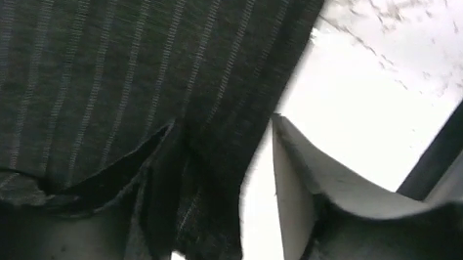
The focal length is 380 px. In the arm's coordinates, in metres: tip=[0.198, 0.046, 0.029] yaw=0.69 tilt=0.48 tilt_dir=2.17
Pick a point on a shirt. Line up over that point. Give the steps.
Shirt: at (198, 233)
Spot straight below the gripper: (226, 108)
Offset right in the image ≈ -0.014 m
Offset up in the image ≈ -0.056 m
Image right, in the arm's axes = (cos(yaw), sin(yaw)) = (cos(0.69), sin(0.69)) = (0.771, 0.637)
Image up, in the arm's axes = (-sin(yaw), cos(yaw)) = (-0.637, 0.771)
Move = offset right × image right + offset up × image up = -0.014 × (0.771, 0.637) + (-0.056) × (-0.637, 0.771) = (0.025, -0.052) m
Target = tip + move = (0.198, 0.046) + (0.025, -0.052) = (0.223, -0.006) m
Length of the move = √(0.025² + (-0.052)²) = 0.058 m
Lined up before moving (within 0.02 m)? 0.058 ≥ 0.02, so no
